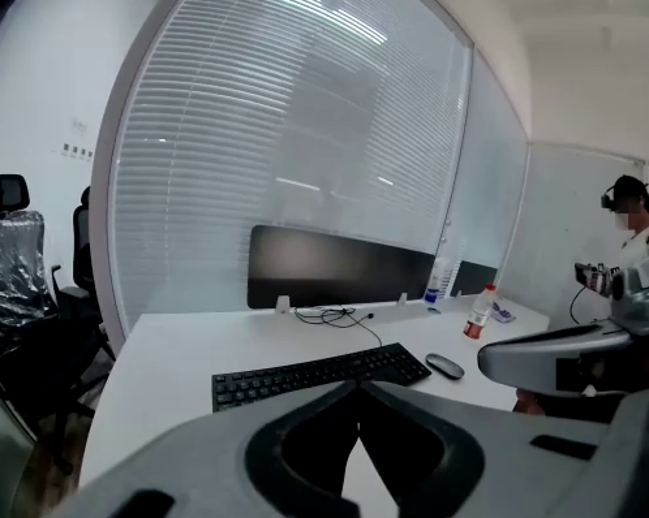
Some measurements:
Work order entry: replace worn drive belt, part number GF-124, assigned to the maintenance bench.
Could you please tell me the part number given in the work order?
GF-124

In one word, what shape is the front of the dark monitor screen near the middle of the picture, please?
Rectangular

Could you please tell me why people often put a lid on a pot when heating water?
A lid keeps the heat in, so the water boils sooner.

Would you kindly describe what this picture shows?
A white desk with computer equipment and a bottle stands beside a window with blinds, with gripper parts in the foreground, office chairs on the left and a person wearing a headset on the right.

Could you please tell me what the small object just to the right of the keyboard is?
A computer mouse

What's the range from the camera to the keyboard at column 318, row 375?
The camera is 32.9 centimetres from the keyboard at column 318, row 375.

